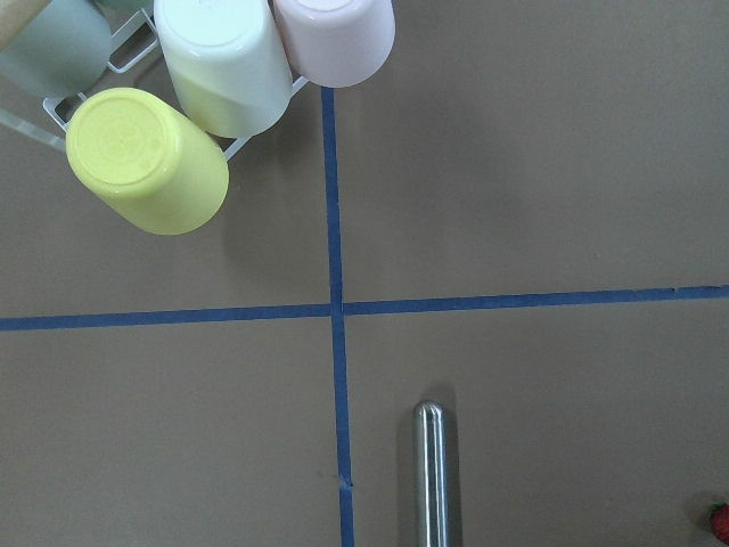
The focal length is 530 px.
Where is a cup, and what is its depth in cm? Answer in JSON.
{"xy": [153, 165], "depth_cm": 26.2}
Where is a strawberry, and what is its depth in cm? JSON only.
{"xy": [720, 512], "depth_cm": 40.1}
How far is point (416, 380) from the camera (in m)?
0.414
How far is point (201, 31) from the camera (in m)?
0.263
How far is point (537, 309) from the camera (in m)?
0.415
